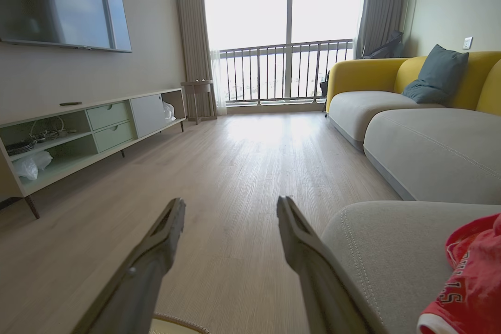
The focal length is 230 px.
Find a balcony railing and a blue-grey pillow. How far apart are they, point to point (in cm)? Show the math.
Balcony railing: pixel (259, 81), depth ~ 331.9 cm
Blue-grey pillow: pixel (432, 89), depth ~ 131.4 cm
Difference in the image plane ~ 108.0 cm
Depth difference = 331.9 - 131.4 = 200.5 cm
Distance = sqrt(difference in the image plane**2 + depth difference**2) = sqrt(108.0**2 + 200.5**2) = 227.7 cm
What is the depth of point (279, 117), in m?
3.014
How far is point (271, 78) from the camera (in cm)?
327.8
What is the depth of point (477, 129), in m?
0.790
